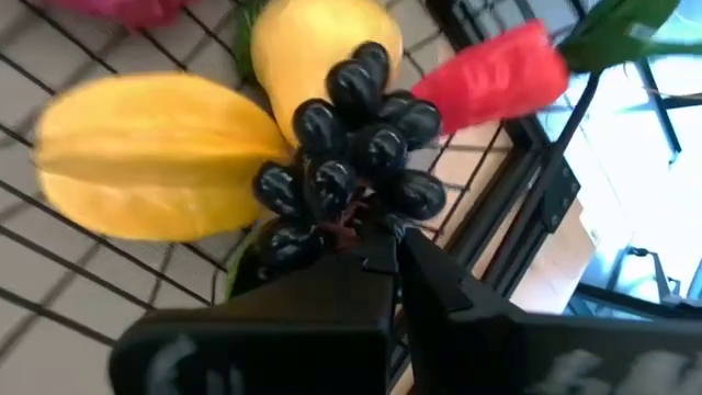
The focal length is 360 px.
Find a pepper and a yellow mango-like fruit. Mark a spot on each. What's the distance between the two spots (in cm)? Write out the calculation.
Pepper: pixel (502, 78), depth ~ 15.6 cm
Yellow mango-like fruit: pixel (157, 142), depth ~ 14.1 cm
Gap across the image ~ 14.8 cm
Depth gap = 15.6 - 14.1 = 1.5 cm
Distance = sqrt(gap across the image**2 + depth gap**2) = sqrt(14.8**2 + 1.5**2) = 14.9 cm
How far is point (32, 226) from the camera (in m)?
0.167
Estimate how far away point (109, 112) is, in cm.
13.7
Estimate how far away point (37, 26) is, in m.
0.166
